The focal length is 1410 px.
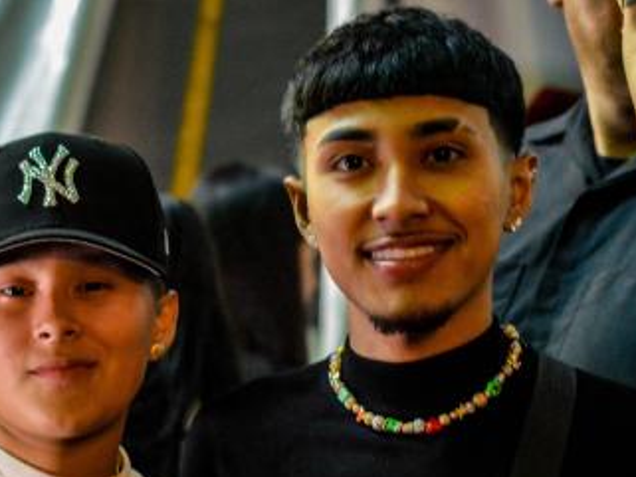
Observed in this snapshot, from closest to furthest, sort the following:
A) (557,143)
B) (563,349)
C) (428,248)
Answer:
(428,248), (563,349), (557,143)

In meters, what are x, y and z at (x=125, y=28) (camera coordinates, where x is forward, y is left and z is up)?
(3.01, 0.41, 0.45)

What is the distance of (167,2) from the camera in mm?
3044

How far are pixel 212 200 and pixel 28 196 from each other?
1.33 metres

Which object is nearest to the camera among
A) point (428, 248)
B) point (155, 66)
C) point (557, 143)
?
point (428, 248)

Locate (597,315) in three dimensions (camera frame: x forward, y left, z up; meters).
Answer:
(1.60, -0.32, -0.09)

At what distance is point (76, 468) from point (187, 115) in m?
1.67

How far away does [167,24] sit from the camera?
3.04 meters

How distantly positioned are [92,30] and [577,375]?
1.86m

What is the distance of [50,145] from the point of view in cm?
150

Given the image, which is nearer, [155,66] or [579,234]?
[579,234]

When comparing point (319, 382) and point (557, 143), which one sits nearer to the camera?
point (319, 382)

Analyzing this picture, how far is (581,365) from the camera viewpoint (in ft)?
5.17

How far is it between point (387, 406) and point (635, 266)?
0.44 m

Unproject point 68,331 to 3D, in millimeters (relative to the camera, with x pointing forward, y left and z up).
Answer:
(1399, 244, -91)

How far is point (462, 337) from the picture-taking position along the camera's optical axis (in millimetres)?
1321

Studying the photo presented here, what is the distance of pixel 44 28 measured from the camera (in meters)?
2.89

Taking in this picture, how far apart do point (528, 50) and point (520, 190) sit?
129 cm

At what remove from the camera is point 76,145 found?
1.50 metres

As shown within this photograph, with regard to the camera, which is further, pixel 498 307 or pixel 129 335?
pixel 498 307

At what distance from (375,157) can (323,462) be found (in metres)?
0.29

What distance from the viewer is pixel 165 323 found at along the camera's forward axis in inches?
60.2

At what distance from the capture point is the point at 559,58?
2.65 m
